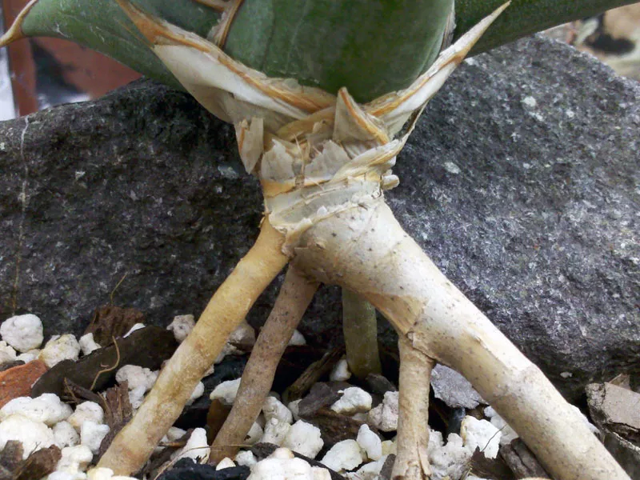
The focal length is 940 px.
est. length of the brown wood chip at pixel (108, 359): 0.035 metres
